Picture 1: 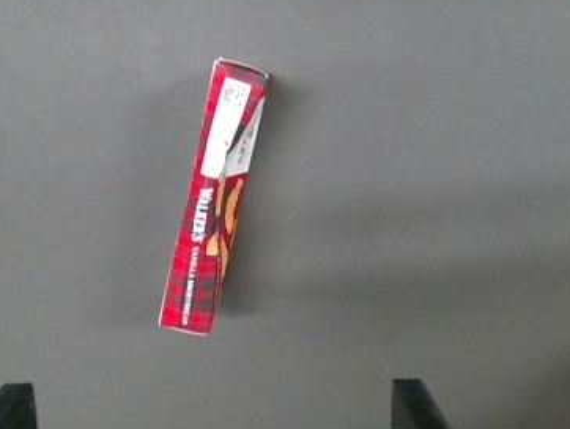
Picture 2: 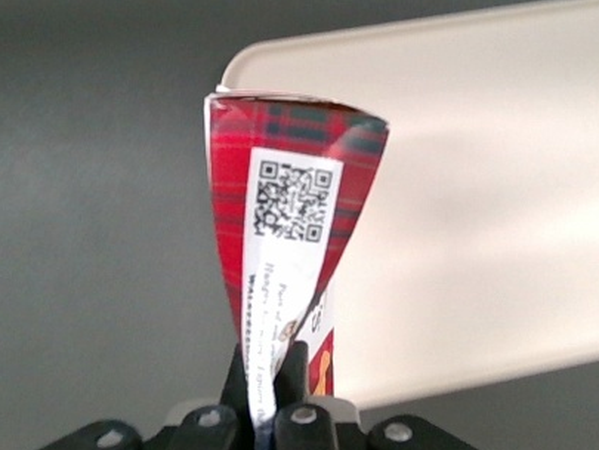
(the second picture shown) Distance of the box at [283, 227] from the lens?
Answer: approximately 120 mm
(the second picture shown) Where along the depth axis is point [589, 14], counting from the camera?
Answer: approximately 404 mm
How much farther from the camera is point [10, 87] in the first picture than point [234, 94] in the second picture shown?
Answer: 406 mm
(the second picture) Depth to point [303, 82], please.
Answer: approximately 395 mm
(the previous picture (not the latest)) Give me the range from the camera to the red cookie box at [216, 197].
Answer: approximately 500 mm
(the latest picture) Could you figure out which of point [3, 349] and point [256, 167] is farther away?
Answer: point [3, 349]
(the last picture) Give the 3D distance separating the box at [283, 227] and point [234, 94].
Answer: approximately 32 mm
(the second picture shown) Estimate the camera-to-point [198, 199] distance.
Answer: approximately 404 mm
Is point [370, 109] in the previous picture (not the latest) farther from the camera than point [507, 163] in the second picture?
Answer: yep
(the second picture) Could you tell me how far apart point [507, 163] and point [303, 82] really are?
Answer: approximately 161 mm
